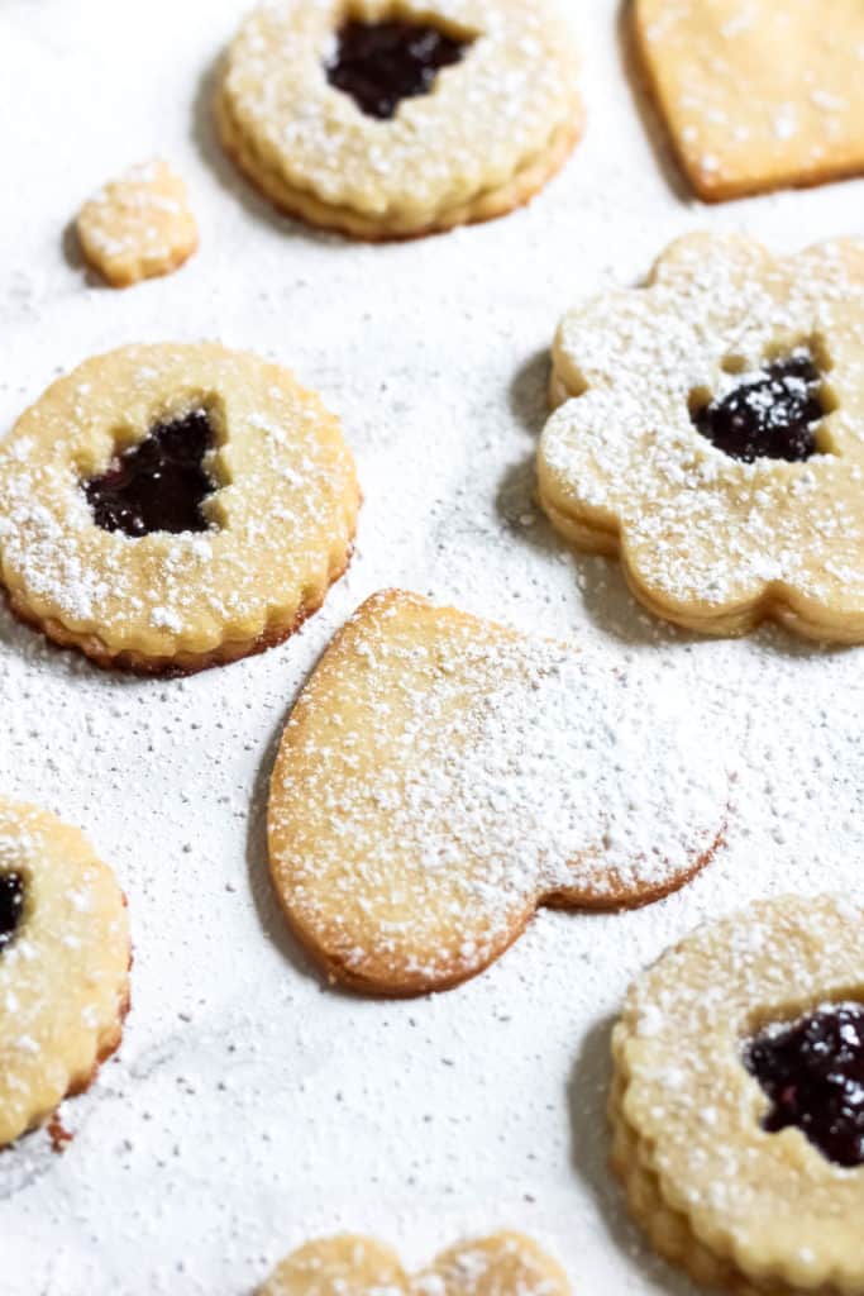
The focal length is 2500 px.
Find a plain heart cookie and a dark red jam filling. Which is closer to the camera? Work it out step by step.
Plain heart cookie: pixel (478, 794), depth ≈ 33.6 cm
Dark red jam filling: pixel (390, 62), depth ≈ 40.5 cm
Depths: 33.6 < 40.5
Closer: plain heart cookie
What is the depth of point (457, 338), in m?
0.388
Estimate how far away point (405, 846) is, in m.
0.332
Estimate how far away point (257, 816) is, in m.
0.344
